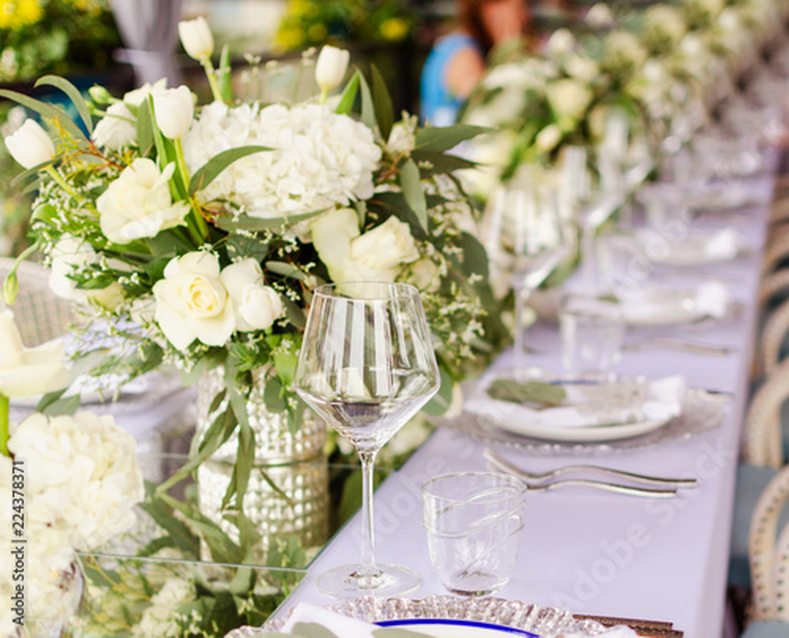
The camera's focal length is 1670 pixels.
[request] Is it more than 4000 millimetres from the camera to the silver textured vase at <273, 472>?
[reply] no
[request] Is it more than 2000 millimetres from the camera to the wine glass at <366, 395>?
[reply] no
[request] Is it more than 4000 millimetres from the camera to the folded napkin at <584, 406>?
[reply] no
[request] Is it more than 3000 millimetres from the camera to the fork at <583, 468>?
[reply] no
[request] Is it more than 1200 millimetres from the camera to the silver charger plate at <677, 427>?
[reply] yes
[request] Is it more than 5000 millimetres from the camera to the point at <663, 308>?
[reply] no
